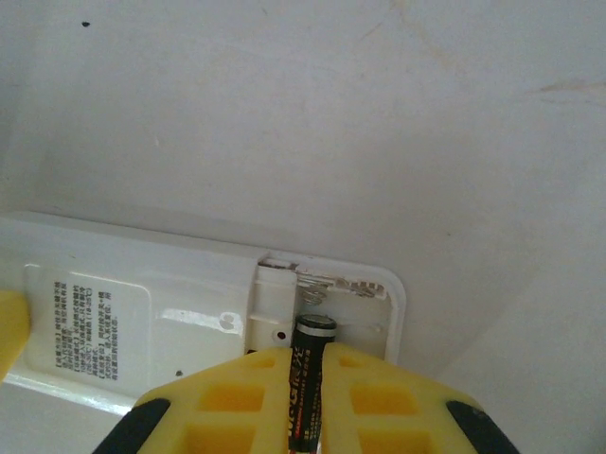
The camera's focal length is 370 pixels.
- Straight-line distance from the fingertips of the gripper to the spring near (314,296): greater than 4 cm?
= no
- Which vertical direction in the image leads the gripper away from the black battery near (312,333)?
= down
